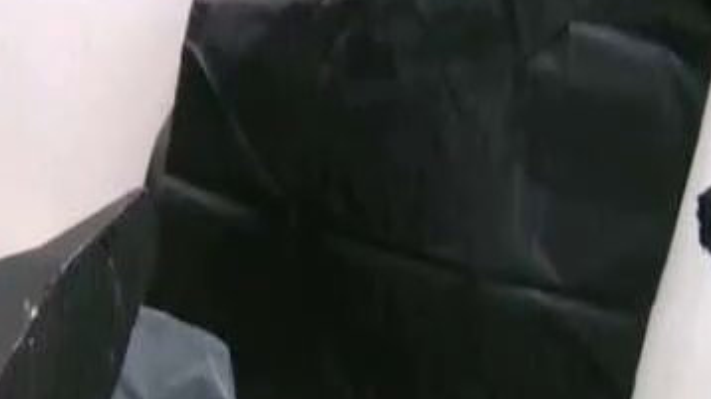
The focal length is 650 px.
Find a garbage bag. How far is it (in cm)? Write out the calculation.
Location: (420, 163)
Edges: (187, 33), (691, 162)
Apparent size = √((691 − 187)² + (162 − 33)²) = 520 px
Actual size ≈ 29.8 cm
Distance from the camera = focal length × actual size ÷ apparent size = 650 × 29.8 ÷ 520 = 37.2 cm
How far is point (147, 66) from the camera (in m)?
0.454
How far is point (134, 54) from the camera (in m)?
0.456
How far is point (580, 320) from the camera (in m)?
0.370
